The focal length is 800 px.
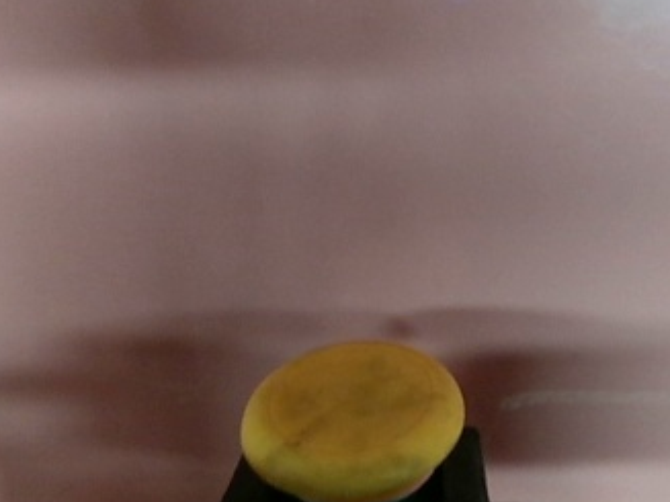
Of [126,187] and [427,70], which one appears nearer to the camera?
[427,70]

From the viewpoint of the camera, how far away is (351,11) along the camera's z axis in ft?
0.493

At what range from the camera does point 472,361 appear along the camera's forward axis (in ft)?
0.574

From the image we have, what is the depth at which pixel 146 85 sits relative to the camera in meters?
0.164

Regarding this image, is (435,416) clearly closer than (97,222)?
Yes

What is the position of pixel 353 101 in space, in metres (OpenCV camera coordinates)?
(0.004, -0.030, 0.157)

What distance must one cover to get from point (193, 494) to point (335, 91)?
10.8cm

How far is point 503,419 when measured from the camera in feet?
0.588

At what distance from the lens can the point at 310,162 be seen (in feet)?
0.538

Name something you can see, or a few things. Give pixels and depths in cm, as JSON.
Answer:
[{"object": "button", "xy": [353, 425], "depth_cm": 13.5}]

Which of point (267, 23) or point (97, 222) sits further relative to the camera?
point (97, 222)

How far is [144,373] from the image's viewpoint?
192mm

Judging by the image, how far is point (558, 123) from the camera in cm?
15.1

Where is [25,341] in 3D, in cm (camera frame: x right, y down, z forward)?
(-7.1, 2.1, 19.5)

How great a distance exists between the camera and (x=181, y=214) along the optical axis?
17.4 centimetres

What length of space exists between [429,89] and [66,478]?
13.4cm

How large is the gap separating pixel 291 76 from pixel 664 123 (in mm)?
74
